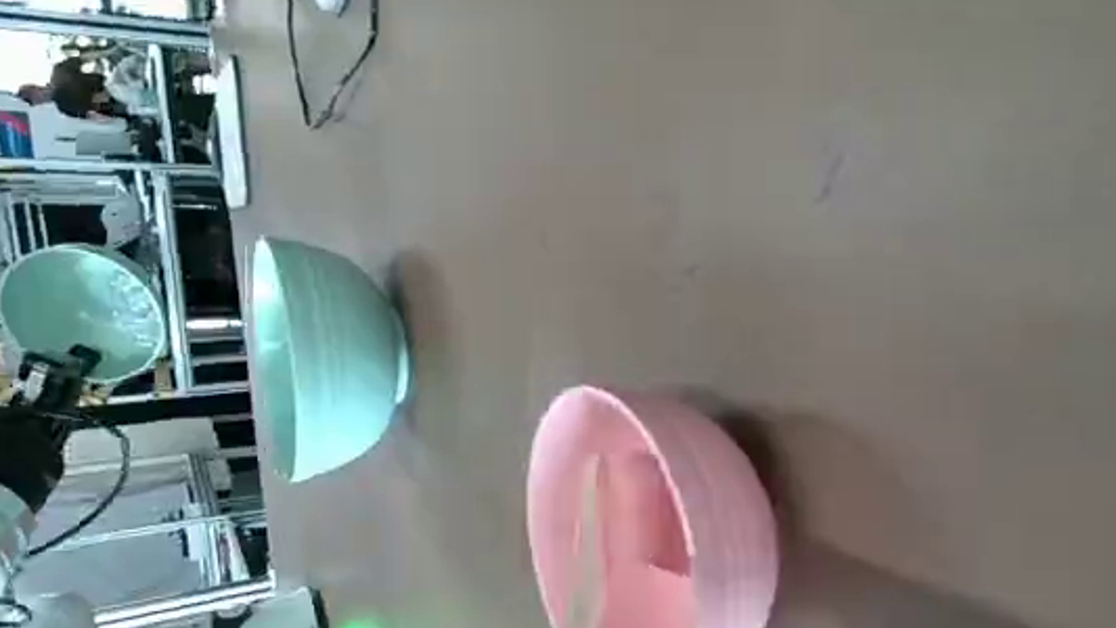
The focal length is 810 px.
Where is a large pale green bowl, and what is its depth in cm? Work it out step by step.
Position in the image: (329, 338)
Endpoints: (315, 247), (345, 460)
Size in pixels = sqrt((345 - 315)^2 + (460 - 247)^2) = 215 px
True size ≈ 16.4 cm
Depth = focal length * true size / size in pixels = 810 * 16.4 / 215 = 61.8 cm
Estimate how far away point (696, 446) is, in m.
0.257
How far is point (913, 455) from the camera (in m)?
0.234
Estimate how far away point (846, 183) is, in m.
0.243
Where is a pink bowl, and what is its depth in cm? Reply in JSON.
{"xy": [683, 505], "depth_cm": 23.7}
